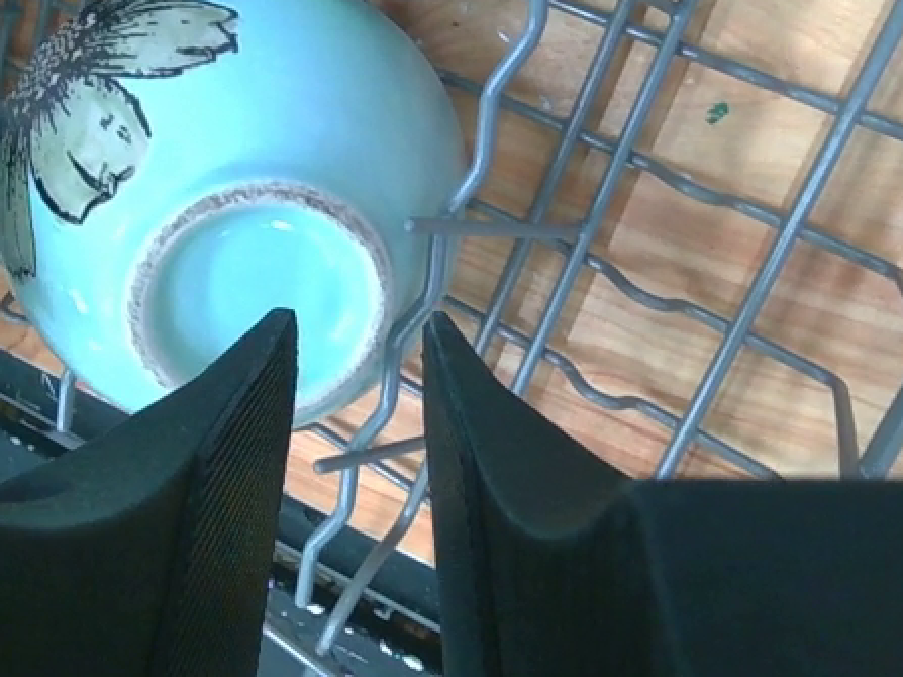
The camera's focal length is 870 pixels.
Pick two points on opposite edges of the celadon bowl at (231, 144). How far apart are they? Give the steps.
Physical size ≈ 9.8 cm
Opposite edges: (3, 117), (425, 268)
Size in pixels = sqrt((425 - 3)^2 + (268 - 117)^2) = 448 px
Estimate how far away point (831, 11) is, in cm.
20.0
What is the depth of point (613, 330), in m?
0.23
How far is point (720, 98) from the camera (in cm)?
21.4
